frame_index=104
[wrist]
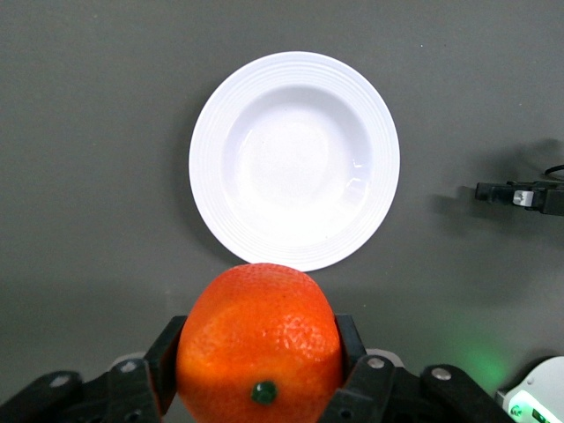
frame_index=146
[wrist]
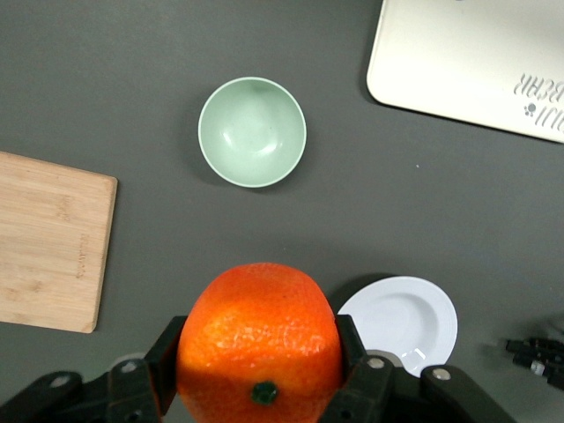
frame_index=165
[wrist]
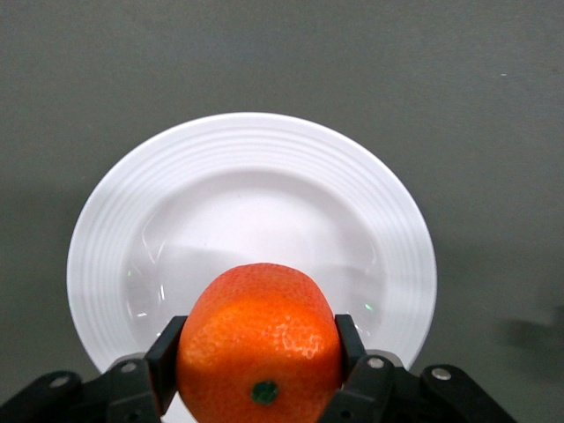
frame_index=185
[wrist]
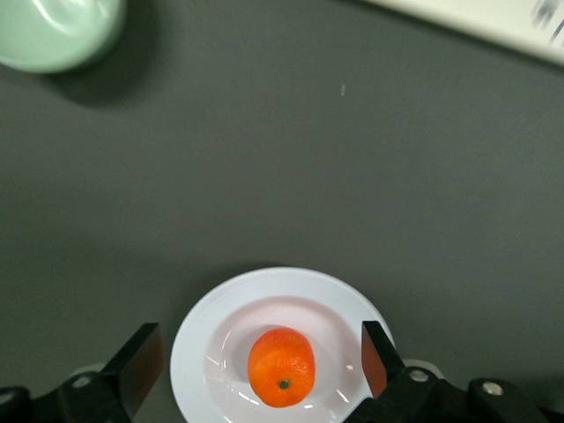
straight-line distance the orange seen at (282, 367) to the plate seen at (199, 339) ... 86mm.
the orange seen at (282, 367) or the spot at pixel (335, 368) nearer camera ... The orange seen at (282, 367).
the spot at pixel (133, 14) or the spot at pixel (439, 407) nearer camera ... The spot at pixel (439, 407).
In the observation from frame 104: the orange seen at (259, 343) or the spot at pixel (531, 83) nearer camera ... The orange seen at (259, 343).
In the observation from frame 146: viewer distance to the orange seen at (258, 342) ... 114mm.
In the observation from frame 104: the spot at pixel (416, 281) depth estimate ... 445mm.
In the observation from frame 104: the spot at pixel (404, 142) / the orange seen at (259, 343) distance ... 352mm.
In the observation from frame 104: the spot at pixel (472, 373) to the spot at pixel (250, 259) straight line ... 394mm.
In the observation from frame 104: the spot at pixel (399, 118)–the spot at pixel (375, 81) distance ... 51mm.
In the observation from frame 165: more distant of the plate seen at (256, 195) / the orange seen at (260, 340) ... The plate.
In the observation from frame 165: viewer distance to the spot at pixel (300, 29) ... 197mm.
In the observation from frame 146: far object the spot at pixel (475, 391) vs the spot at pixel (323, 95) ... The spot at pixel (323, 95).
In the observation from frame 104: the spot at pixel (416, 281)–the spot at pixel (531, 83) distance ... 294mm.
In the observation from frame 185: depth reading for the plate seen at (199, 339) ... 331mm.
